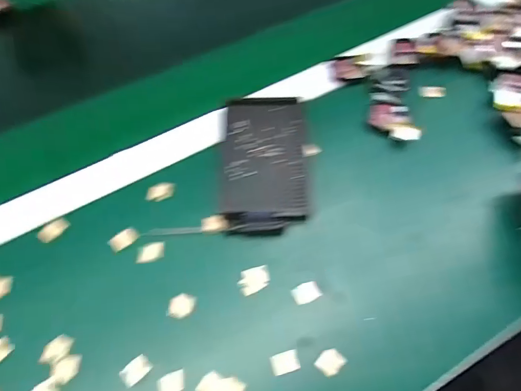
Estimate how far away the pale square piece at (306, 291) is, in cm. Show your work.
Endpoints: (294, 300), (319, 287)
True size ≈ 2.5 cm
Size in pixels = √((319 - 294)² + (300 - 287)²) = 28 px
Focal length ≈ 370 px
Distance from the camera = focal length × true size / size in pixels = 370 × 2.5 / 28 = 33.0 cm
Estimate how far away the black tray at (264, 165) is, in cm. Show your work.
Endpoints: (261, 98), (264, 234)
True size ≈ 13.9 cm
Size in pixels = √((264 - 261)² + (234 - 98)²) = 136 px
Distance from the camera = focal length × true size / size in pixels = 370 × 13.9 / 136 = 37.8 cm
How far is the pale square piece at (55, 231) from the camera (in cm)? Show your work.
Endpoints: (38, 239), (68, 221)
True size ≈ 3.4 cm
Size in pixels = √((68 - 38)² + (239 - 221)²) = 35 px
Distance from the camera = focal length × true size / size in pixels = 370 × 3.4 / 35 = 35.9 cm
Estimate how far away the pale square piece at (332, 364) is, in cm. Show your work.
Endpoints: (339, 352), (321, 372)
True size ≈ 2.2 cm
Size in pixels = √((339 - 321)² + (372 - 352)²) = 27 px
Distance from the camera = focal length × true size / size in pixels = 370 × 2.2 / 27 = 30.1 cm
